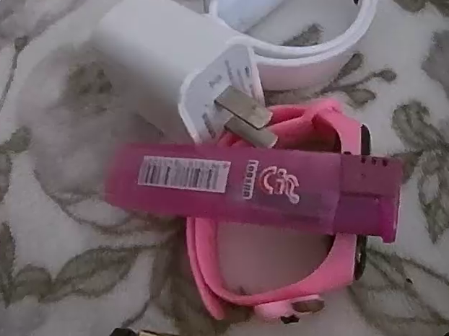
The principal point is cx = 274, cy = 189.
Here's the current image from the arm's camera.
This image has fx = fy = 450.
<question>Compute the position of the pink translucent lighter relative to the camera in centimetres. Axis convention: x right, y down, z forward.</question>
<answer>(0.7, -0.5, 10.3)</answer>
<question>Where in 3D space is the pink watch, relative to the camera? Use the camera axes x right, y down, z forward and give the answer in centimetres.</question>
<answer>(0.9, -2.6, 12.5)</answer>
